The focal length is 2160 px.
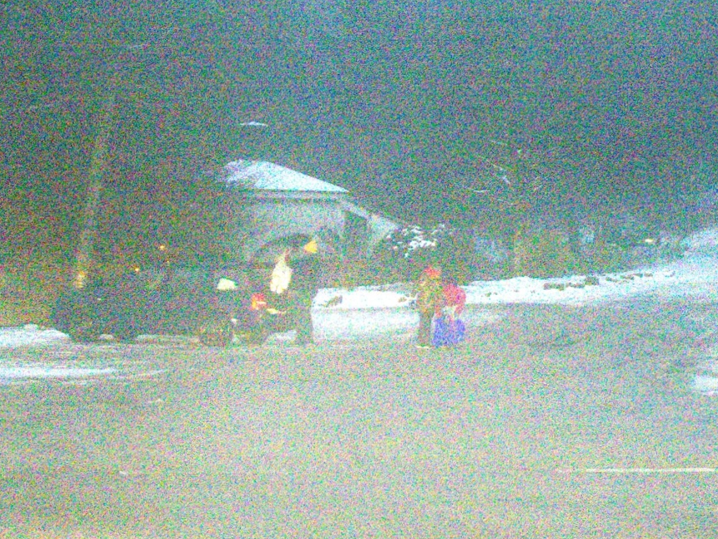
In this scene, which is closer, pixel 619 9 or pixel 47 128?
pixel 47 128

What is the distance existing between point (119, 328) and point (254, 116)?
934cm

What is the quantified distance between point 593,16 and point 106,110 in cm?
2524

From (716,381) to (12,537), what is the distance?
1789cm

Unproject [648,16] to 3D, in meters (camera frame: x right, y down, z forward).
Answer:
(8.96, -7.80, 67.03)

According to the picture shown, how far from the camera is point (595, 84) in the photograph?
6704 centimetres

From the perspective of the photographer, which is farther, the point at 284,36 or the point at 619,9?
the point at 619,9

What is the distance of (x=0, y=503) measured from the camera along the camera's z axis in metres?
12.9

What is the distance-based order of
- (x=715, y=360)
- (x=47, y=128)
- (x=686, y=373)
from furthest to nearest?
(x=47, y=128)
(x=715, y=360)
(x=686, y=373)

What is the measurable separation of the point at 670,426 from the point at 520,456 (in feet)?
13.6

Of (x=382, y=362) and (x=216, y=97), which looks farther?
(x=216, y=97)

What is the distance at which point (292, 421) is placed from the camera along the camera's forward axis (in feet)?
66.5

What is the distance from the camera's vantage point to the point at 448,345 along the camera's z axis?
35.5 m

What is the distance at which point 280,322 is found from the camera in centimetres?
3630

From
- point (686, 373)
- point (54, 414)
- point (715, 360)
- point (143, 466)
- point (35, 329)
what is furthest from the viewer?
point (35, 329)

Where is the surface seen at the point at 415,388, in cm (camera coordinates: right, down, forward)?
(67, 141, 2566)

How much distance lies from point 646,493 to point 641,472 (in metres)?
1.24

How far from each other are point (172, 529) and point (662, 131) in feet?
187

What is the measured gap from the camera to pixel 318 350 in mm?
34918

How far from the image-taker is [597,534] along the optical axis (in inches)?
460

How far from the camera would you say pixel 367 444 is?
1745 centimetres

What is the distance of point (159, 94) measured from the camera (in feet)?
136

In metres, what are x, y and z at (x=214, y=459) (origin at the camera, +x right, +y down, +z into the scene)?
(-1.07, 1.38, 15.93)
